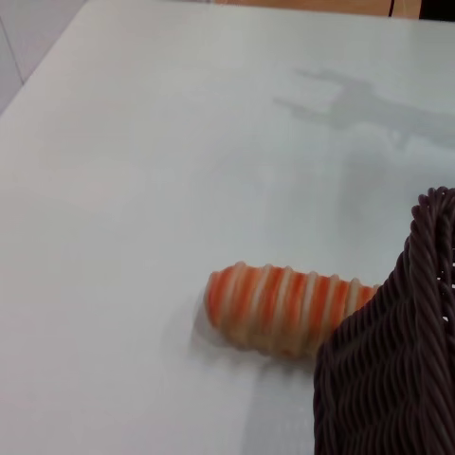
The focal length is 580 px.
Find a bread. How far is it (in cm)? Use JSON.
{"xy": [279, 308], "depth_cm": 39.7}
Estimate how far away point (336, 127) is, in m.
0.607
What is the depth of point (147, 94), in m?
0.631
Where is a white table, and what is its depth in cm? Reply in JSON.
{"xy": [142, 172], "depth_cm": 54.6}
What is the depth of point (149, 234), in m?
0.493
